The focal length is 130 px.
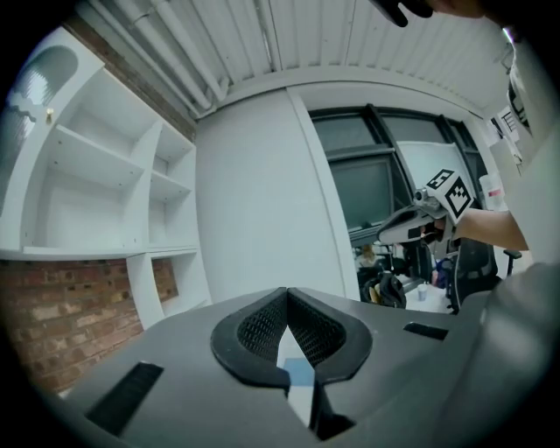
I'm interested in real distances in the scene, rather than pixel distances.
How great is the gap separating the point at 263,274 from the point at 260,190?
61.4 centimetres

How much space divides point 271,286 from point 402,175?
1.67m

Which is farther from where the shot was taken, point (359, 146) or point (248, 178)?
point (359, 146)

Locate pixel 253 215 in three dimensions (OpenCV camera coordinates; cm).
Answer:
(-21.5, -6.3, 95.2)

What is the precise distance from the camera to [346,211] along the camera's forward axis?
1413 mm

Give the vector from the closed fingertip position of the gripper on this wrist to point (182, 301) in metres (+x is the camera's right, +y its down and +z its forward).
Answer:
(-0.521, 0.342, 0.417)

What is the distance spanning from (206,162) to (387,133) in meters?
1.96

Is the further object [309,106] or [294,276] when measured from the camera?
[309,106]

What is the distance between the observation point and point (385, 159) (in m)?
1.20

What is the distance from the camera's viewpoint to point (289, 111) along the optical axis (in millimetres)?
1014

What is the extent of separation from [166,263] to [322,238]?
1.03 m

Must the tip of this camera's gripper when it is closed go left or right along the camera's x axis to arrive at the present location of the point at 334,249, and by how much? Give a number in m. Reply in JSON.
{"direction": "right", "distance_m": 0.346}

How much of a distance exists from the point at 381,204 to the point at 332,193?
0.98 metres

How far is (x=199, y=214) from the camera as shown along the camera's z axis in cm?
101.2

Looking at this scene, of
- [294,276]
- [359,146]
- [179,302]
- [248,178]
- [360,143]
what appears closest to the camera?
[179,302]

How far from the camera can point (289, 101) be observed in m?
1.03

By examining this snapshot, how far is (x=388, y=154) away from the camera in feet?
3.75

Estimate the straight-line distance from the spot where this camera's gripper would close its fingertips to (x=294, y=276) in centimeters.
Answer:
83.0

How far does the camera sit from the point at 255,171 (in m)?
0.98

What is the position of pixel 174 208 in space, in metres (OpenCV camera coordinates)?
(-0.636, -0.092, 0.652)

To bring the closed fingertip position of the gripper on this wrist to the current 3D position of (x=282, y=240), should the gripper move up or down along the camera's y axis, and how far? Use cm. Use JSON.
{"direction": "down", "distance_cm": 5.6}

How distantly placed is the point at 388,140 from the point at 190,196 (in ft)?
6.43

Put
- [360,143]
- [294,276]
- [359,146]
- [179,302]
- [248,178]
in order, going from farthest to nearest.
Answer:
[360,143] > [359,146] > [248,178] > [294,276] > [179,302]

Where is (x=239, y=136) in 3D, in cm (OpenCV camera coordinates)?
(-39.4, -80.3, 104.2)

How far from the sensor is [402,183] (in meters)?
1.10

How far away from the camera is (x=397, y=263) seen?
1.23 m

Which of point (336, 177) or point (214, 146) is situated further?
point (336, 177)
